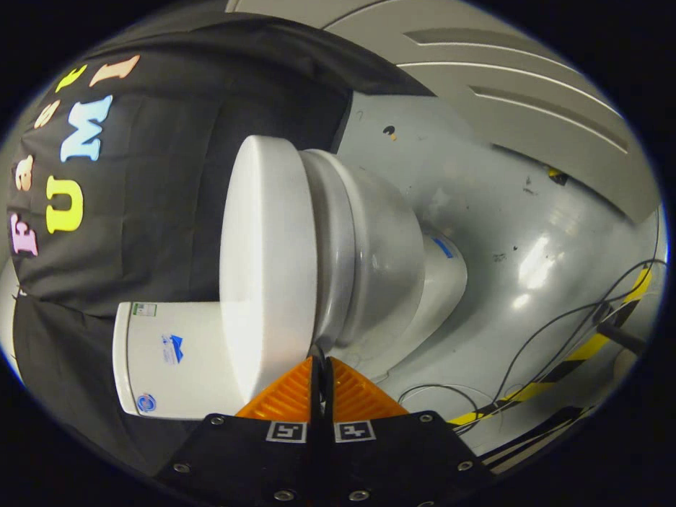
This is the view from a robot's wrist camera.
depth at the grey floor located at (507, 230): 36.1 cm.
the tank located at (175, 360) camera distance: 35.6 cm.
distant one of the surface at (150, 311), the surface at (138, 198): The surface at (138, 198).
